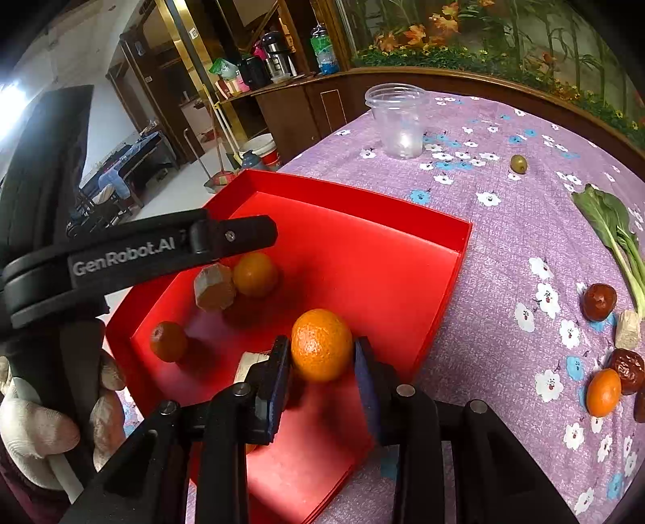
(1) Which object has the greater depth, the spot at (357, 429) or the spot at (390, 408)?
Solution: spot at (357, 429)
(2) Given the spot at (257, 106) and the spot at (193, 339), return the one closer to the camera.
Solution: spot at (193, 339)
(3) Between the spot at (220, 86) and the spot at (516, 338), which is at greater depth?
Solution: spot at (220, 86)
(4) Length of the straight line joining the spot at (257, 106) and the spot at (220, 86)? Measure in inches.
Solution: 16.4
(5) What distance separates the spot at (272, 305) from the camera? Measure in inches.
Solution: 7.2
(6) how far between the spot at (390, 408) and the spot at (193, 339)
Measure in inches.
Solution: 6.6
